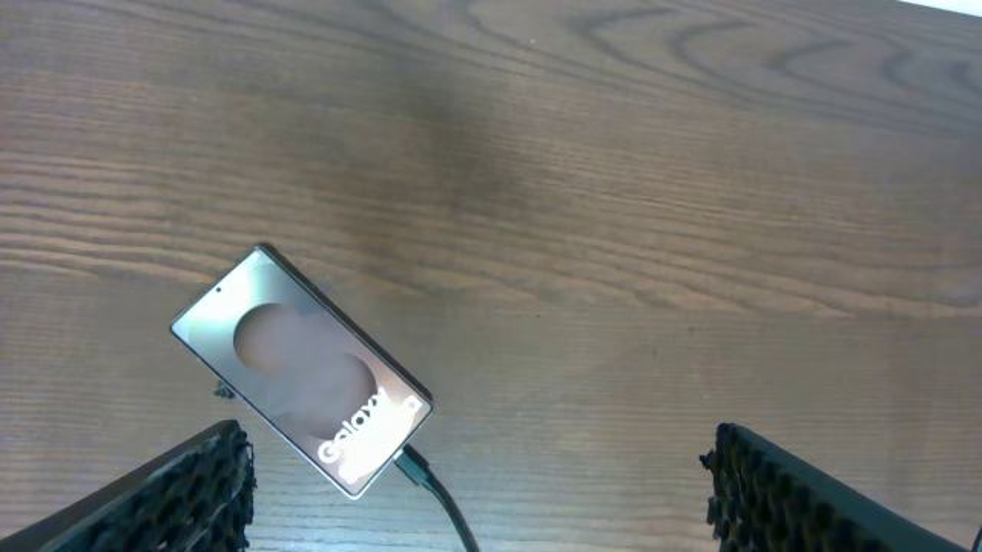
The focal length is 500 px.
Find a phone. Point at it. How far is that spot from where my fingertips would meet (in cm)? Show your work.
Where the fingertips would meet: pixel (490, 452), depth ≈ 9.5 cm
Phone: pixel (264, 328), depth ≈ 32.9 cm
Ahead = object depth - fingertip depth = 32.9 - 9.5 = 23.4 cm
Right of the fingertips ≈ -15.2 cm
Down from the fingertips ≈ 0.1 cm
Total distance = √(ahead² + right² + down²) = √(23.4² + (-15.2)² + 0.1²) = 27.9 cm
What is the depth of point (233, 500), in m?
0.092
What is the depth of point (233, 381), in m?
0.319
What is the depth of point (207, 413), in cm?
31.9
